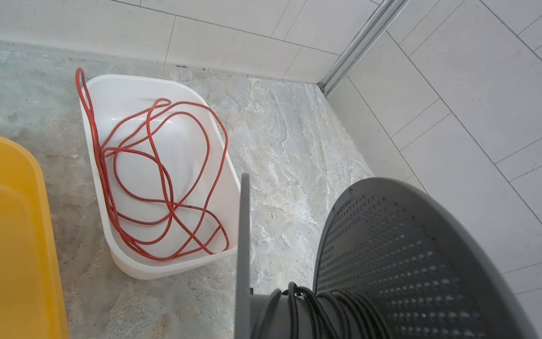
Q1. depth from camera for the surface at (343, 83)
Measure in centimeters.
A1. 79.7 cm.

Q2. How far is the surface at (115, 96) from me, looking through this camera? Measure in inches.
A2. 13.6 in.

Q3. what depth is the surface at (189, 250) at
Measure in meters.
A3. 0.321 m.

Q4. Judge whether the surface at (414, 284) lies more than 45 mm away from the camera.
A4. Yes.

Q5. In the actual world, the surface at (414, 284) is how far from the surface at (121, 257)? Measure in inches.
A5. 8.8 in.

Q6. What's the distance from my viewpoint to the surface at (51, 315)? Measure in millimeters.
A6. 200 mm.

